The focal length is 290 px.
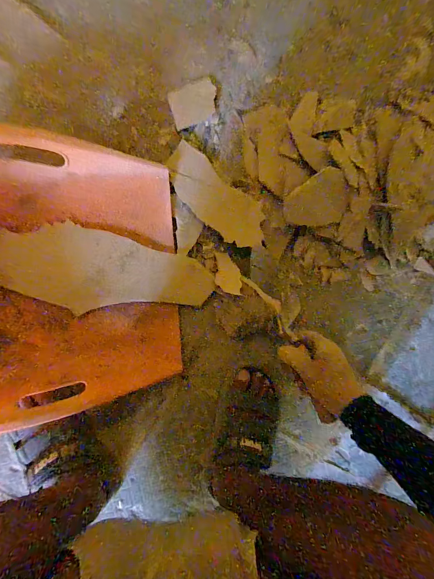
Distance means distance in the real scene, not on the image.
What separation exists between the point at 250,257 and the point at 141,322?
0.225 m

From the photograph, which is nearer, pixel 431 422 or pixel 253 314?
pixel 253 314

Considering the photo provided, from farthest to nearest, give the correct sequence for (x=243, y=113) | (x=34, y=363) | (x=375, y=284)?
(x=375, y=284) > (x=243, y=113) > (x=34, y=363)

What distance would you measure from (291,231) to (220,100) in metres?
0.262

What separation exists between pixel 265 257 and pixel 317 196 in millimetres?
145

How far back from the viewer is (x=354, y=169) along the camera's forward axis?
1.765ft

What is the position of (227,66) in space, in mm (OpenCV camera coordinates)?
(18, -393, 518)

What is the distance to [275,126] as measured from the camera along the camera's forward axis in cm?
52.3

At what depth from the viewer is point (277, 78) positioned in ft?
1.742

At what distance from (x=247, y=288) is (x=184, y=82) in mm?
372

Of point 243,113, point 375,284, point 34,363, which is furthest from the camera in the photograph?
point 375,284

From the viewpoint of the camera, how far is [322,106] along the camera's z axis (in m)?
0.540

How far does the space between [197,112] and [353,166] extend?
0.976 ft

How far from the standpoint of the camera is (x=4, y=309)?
44.8 centimetres

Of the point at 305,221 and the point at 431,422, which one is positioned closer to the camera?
the point at 305,221

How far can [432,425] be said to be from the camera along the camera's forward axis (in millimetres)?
606

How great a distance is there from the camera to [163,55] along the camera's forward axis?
1.649ft

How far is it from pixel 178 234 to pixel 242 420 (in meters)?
0.346

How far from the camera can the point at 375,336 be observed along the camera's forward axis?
0.600m

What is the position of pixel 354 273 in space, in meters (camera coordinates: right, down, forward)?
(0.269, -0.031, 0.575)

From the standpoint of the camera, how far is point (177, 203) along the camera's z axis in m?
0.502

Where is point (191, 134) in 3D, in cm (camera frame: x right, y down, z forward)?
(-4.5, -27.0, 51.1)

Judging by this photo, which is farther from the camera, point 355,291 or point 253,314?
point 355,291
